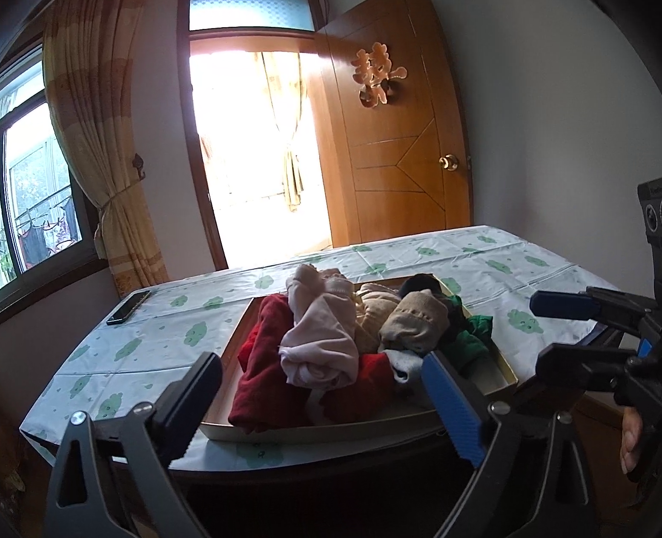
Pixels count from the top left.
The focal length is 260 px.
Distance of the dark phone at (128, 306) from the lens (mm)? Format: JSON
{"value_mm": 522}
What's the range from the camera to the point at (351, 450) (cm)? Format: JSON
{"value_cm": 18.1}
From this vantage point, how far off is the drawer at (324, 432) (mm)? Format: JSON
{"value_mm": 183}
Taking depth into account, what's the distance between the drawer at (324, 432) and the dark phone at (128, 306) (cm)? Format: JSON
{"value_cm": 62.2}
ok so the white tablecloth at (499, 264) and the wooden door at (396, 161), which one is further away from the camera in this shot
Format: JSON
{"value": "wooden door"}
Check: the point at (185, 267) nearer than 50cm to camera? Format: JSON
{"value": false}
